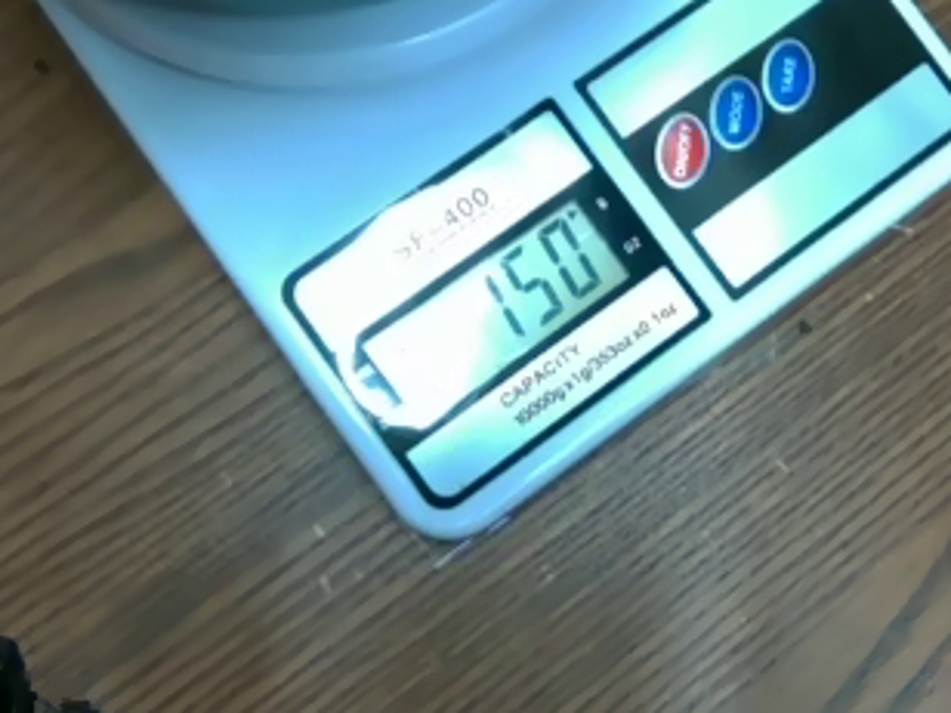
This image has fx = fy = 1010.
Tip to tip, the display measures about 53 mm.
The breadth of the display is about 20 mm.
